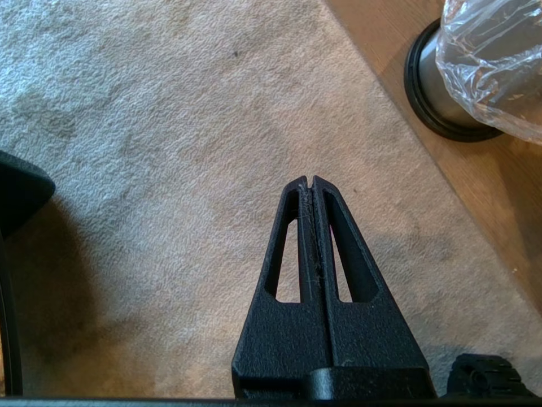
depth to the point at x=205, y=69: 67 cm.
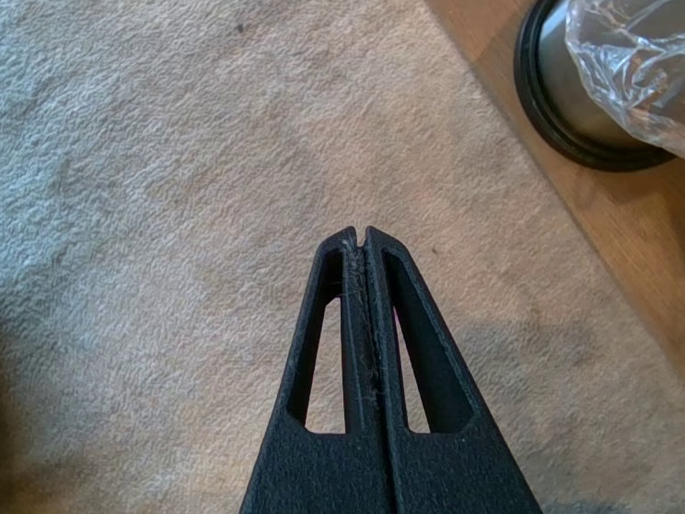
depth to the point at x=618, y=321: 68 cm.
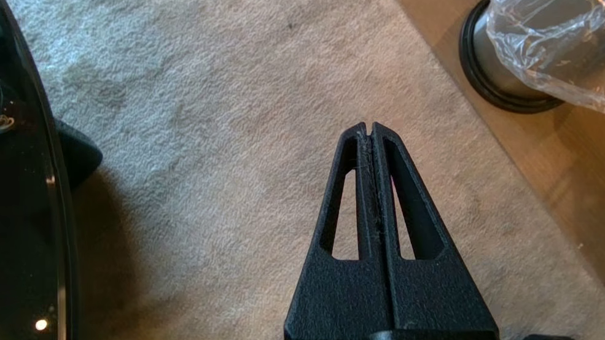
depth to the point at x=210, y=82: 72 cm.
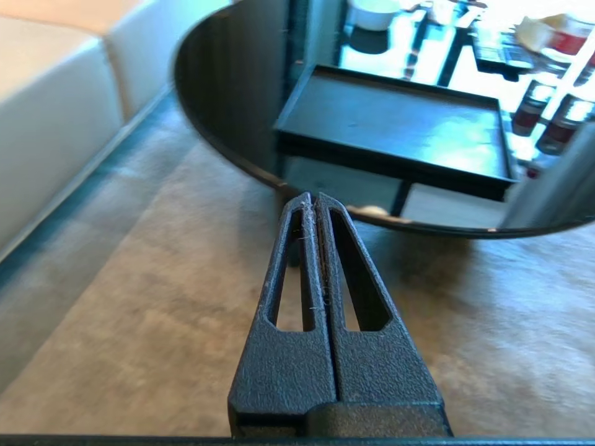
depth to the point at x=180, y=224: 110 cm.
